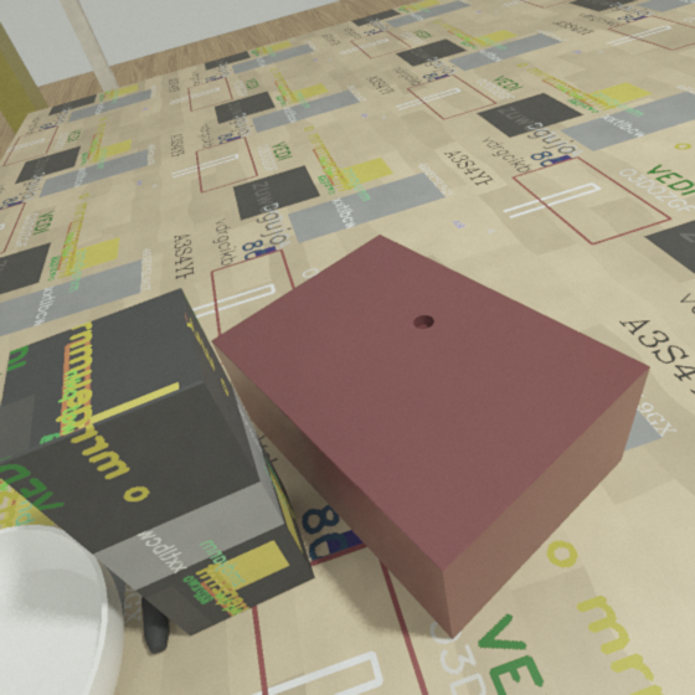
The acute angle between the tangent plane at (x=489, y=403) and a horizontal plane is 0°.
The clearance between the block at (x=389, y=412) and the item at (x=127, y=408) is 1.2 cm.
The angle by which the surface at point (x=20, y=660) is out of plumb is 90°.
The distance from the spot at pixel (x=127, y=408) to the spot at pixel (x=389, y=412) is 11.5 cm.
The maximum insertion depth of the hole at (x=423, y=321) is 0.7 cm.
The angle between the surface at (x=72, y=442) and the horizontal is 89°.
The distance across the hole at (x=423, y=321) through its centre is 1.1 cm.
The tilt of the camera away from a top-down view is 47°.
